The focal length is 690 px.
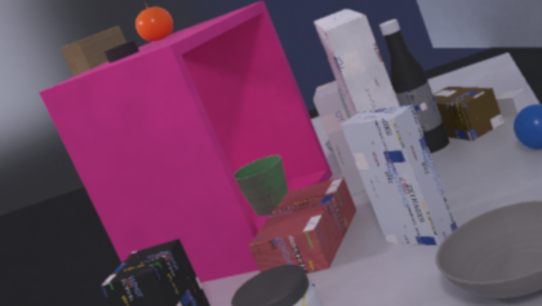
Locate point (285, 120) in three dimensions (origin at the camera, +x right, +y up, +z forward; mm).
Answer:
(26, 57, 1239)

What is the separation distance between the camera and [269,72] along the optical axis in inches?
47.84

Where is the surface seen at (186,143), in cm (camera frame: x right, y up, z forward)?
(-11.3, 1.3, 96.2)

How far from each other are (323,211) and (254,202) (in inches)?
8.77

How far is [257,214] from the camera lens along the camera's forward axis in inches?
45.86

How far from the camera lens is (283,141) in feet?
4.125

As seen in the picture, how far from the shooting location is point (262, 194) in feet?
3.709

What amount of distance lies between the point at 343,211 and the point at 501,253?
0.299 m

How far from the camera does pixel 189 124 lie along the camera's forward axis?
94.9 centimetres

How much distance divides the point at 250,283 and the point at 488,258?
26.3 cm

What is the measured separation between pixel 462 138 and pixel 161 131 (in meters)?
0.506

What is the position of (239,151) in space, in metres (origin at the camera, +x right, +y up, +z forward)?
(-0.057, 0.003, 1.299)

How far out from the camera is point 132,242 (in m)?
1.063

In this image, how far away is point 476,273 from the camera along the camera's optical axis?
2.399ft

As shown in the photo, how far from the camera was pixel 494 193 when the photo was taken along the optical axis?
2.988ft

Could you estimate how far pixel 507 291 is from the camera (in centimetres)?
63.8
